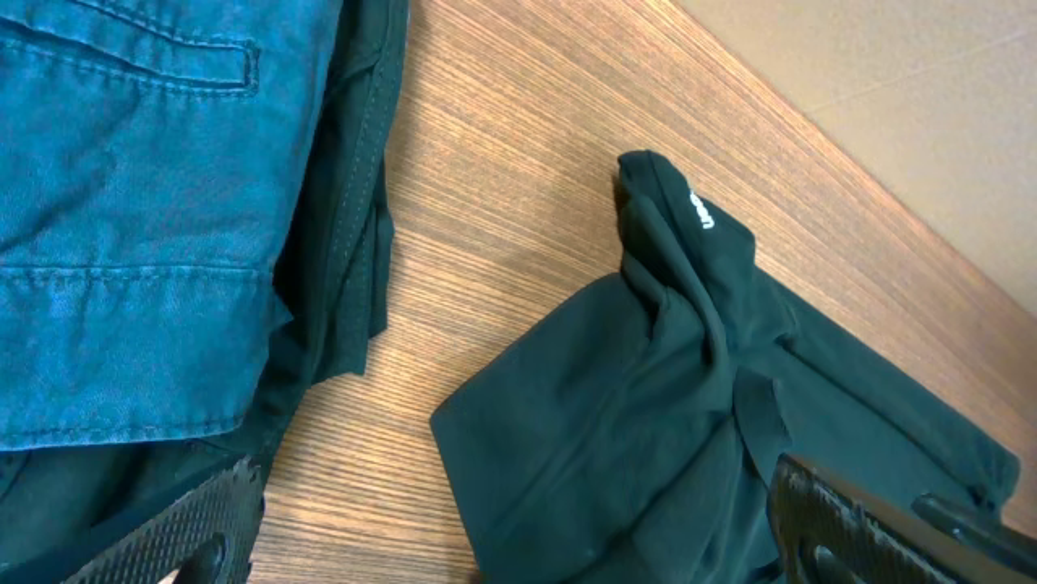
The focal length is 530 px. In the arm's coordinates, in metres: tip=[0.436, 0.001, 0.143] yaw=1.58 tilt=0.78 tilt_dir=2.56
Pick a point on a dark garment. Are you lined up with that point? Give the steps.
Dark garment: pixel (613, 437)
Spot straight below the gripper: (342, 420)
Offset right in the image ≈ 0.132 m
Offset up in the image ≈ -0.010 m
Image right, in the arm's axes = (cos(yaw), sin(yaw)) = (cos(1.58), sin(1.58)) = (-0.009, 1.000)
Image up, in the arm's axes = (-sin(yaw), cos(yaw)) = (-1.000, -0.009)
Move = offset right × image right + offset up × image up = 0.132 × (-0.009, 1.000) + (-0.010) × (-1.000, -0.009) = (0.009, 0.132) m
Goal = tip + move = (0.436, 0.001) + (0.009, 0.132) = (0.445, 0.133) m
Distance to move = √(0.009² + 0.132²) = 0.132 m
Lined up (within 0.02 m)? 0.132 ≥ 0.02, so no
